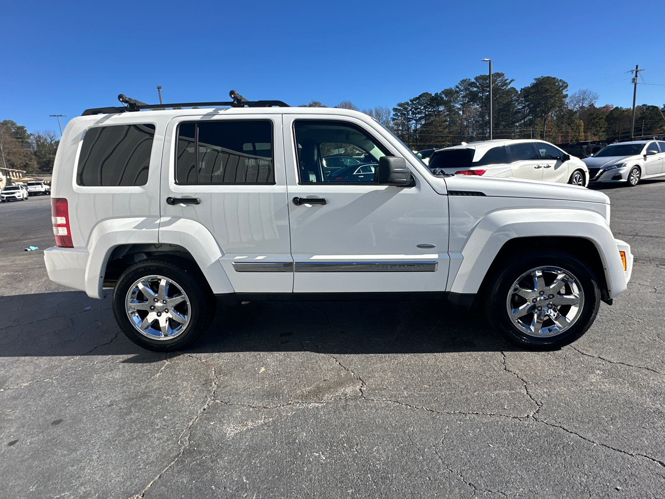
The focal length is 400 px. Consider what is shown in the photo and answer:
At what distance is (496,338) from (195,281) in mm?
2769

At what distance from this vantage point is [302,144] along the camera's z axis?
3.37 meters

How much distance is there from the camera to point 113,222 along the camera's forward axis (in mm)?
3365

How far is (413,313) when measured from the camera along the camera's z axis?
4.29 metres

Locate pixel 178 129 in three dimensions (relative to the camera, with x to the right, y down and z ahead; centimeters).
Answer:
(-131, -102, 337)

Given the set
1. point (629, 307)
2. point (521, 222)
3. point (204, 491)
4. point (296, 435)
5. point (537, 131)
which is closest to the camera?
point (204, 491)

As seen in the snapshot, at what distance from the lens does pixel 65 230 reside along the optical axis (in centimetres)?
346

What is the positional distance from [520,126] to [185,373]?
7684cm

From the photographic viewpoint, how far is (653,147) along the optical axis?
15.4 metres

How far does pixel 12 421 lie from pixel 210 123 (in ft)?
8.52

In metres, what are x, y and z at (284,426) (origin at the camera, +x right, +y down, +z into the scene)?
(-0.30, 1.12, 2.52)

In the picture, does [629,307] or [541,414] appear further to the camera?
[629,307]

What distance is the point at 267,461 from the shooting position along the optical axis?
2.23 meters

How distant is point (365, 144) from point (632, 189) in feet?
49.0

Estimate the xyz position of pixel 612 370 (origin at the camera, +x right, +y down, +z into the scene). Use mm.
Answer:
(2125, 917, 3021)

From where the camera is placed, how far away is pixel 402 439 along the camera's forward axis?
237 cm

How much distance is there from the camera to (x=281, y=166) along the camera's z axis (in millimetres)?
3297

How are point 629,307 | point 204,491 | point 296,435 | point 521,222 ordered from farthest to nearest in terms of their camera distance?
1. point 629,307
2. point 521,222
3. point 296,435
4. point 204,491

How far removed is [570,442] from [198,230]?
2.97 meters

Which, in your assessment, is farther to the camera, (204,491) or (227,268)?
(227,268)

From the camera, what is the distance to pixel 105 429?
2564 millimetres

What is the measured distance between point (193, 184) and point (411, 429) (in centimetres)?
250
